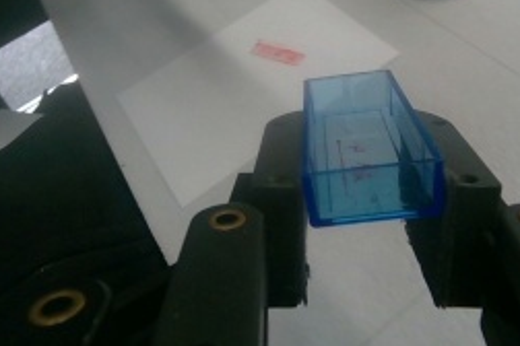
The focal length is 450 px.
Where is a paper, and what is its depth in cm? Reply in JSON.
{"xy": [201, 108], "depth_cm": 26.9}
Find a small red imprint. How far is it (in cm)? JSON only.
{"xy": [271, 52], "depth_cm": 28.4}
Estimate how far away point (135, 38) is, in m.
0.320
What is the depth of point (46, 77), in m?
1.340
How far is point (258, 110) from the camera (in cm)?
25.9
